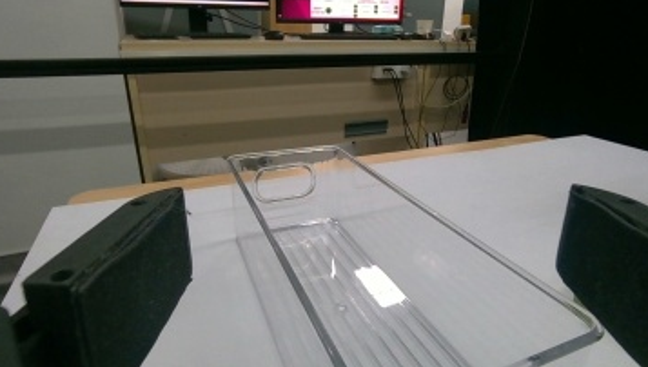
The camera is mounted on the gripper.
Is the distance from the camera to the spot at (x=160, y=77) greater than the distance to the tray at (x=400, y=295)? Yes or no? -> Yes.
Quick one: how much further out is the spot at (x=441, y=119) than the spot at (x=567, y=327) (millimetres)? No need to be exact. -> Approx. 1648 mm.
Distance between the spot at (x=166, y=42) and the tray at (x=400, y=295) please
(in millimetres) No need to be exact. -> Approx. 1279 mm.
